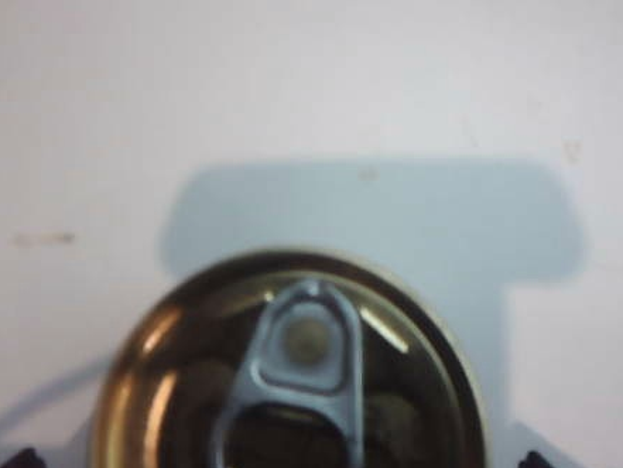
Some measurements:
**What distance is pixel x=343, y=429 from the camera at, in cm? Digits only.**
8.8

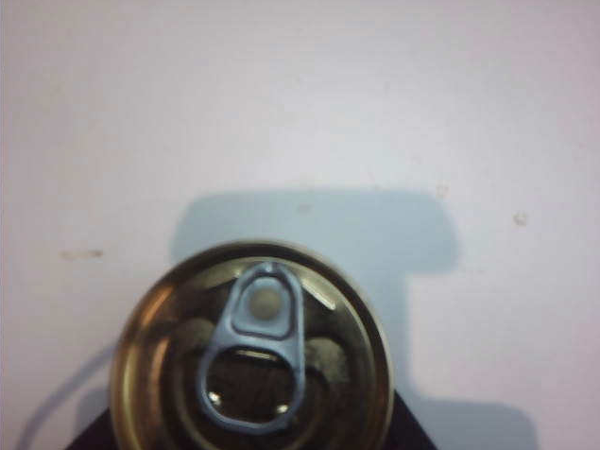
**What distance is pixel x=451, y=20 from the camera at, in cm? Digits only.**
14.0

